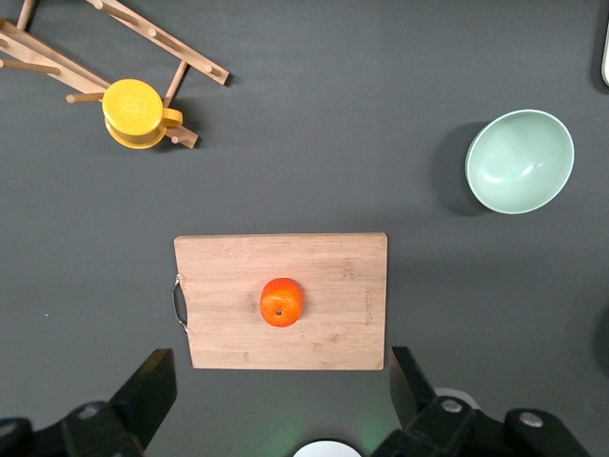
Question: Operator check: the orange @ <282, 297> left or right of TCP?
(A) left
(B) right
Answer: A

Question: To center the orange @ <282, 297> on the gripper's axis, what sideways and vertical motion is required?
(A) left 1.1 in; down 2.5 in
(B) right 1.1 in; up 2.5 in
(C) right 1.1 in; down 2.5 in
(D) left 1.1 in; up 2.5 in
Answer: A

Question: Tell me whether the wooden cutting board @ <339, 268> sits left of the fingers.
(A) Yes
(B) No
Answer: B

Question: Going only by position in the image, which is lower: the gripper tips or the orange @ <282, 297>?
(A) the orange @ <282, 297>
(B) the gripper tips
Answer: B

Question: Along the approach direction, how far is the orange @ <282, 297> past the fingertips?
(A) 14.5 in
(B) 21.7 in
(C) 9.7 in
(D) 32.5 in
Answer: A

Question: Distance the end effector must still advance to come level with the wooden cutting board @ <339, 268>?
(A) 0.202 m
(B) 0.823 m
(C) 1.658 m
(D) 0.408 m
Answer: D

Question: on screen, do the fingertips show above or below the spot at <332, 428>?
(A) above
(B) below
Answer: A

